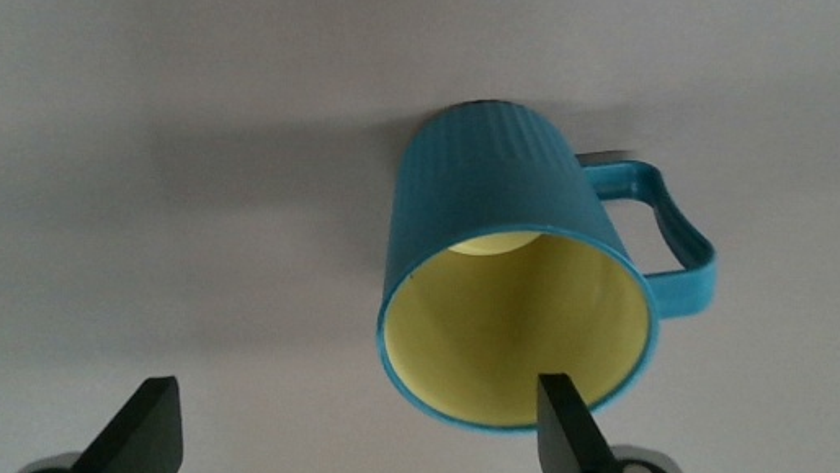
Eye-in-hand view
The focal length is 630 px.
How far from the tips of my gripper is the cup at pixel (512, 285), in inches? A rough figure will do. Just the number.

5

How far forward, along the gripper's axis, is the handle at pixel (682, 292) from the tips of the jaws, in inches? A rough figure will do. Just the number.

1

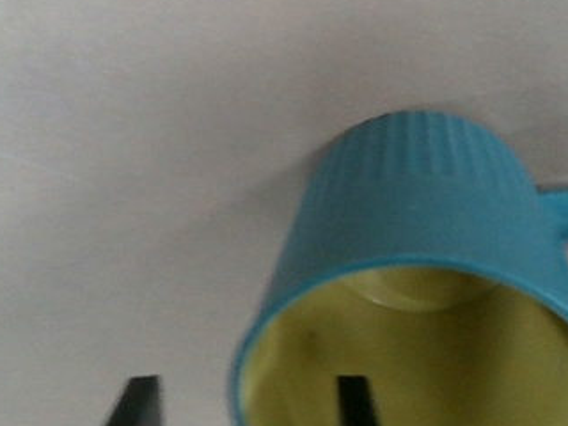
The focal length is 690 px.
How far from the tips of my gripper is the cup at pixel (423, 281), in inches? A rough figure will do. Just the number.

4

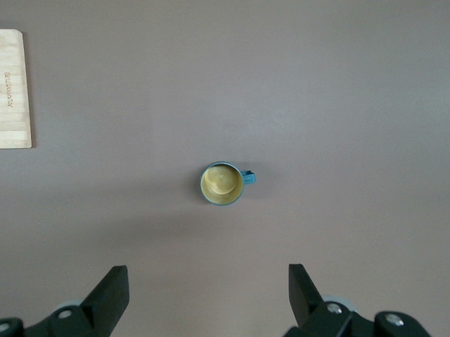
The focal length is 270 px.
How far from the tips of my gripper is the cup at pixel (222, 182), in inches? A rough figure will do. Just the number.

17

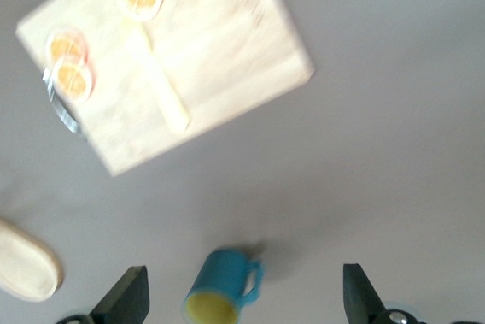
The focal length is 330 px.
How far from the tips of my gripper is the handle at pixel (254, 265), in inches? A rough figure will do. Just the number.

15

